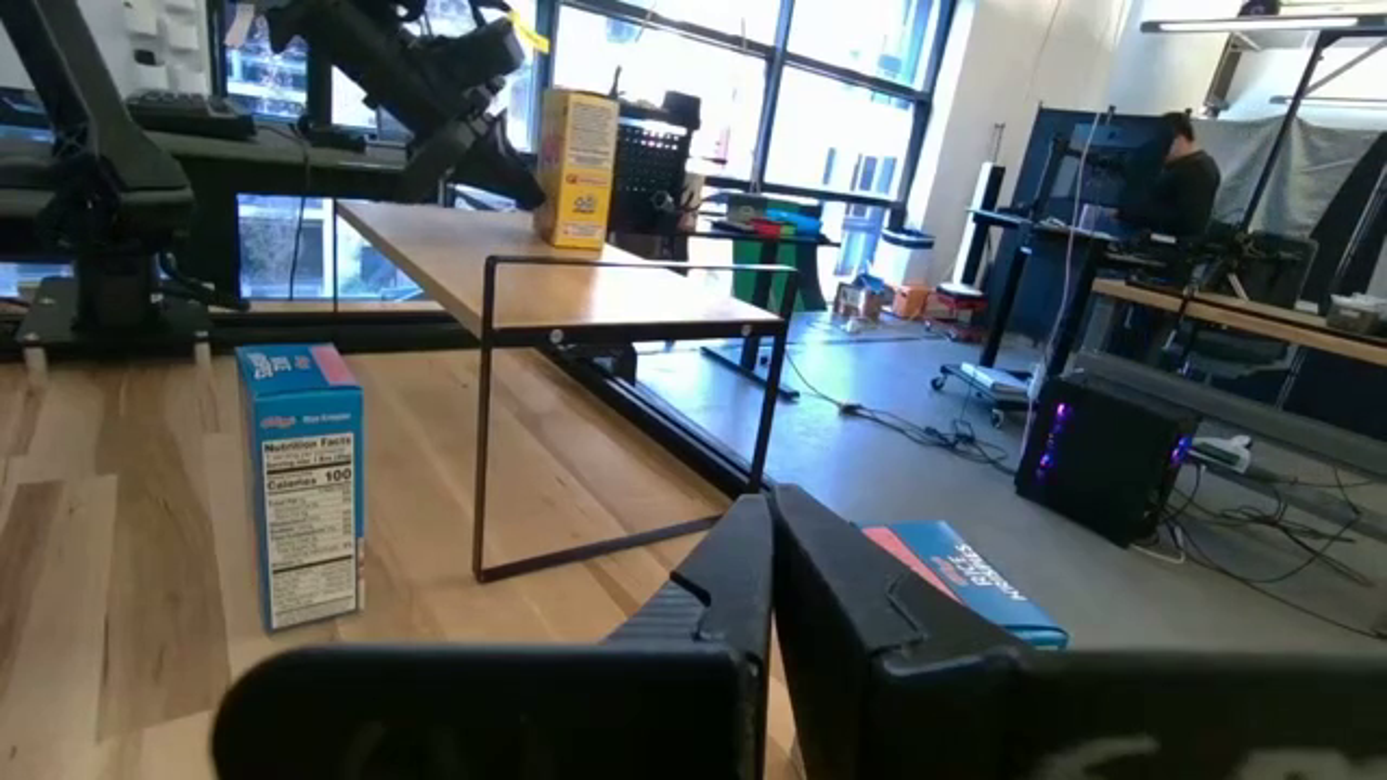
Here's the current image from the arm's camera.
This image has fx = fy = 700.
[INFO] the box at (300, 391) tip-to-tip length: 133mm
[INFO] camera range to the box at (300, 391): 301mm
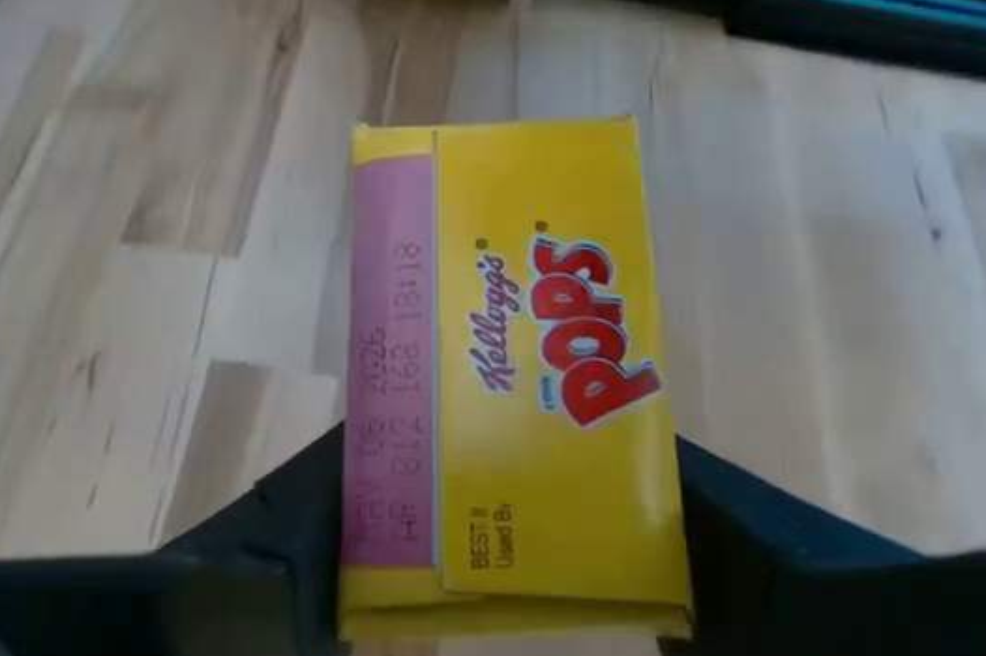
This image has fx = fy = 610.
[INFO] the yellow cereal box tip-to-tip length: 67mm
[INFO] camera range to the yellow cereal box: 72mm
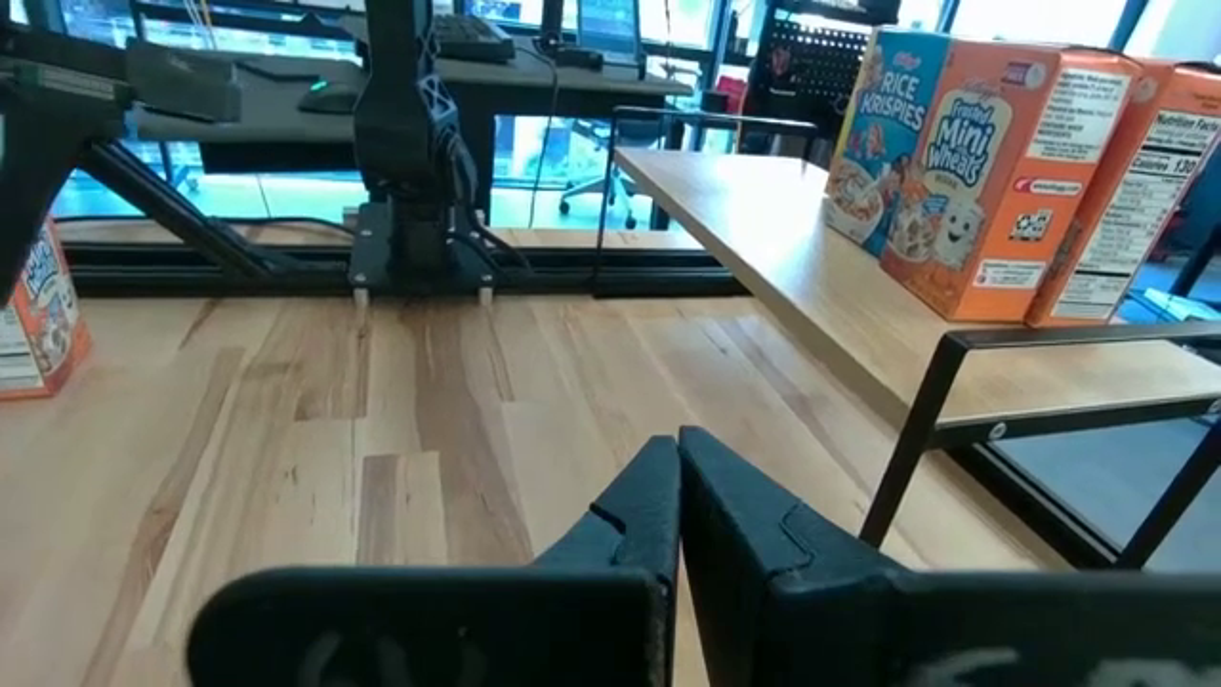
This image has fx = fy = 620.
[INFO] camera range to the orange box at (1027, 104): 267mm
